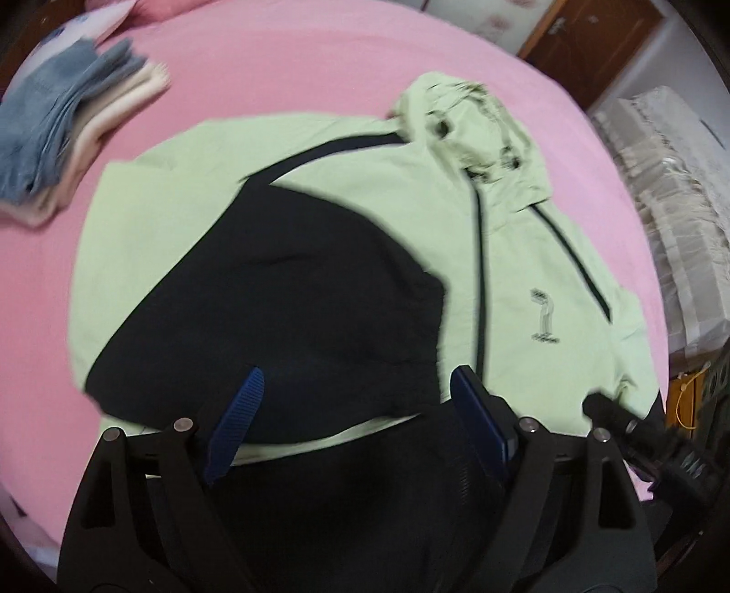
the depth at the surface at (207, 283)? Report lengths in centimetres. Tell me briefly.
The range from the camera to the surface at (207, 283) is 20.3 cm.
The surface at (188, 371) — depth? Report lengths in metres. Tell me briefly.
The surface at (188, 371) is at a depth of 0.177 m.
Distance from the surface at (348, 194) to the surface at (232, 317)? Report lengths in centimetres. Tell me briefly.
The straight-line distance between the surface at (232, 317) and the surface at (348, 194) is 15.1 cm.
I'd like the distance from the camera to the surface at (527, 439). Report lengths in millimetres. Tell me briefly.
The distance between the lens and the surface at (527, 439) is 65 mm.
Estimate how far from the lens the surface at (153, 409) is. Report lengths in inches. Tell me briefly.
The distance from the camera to the surface at (153, 409) is 6.3 in.
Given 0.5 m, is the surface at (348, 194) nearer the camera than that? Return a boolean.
true
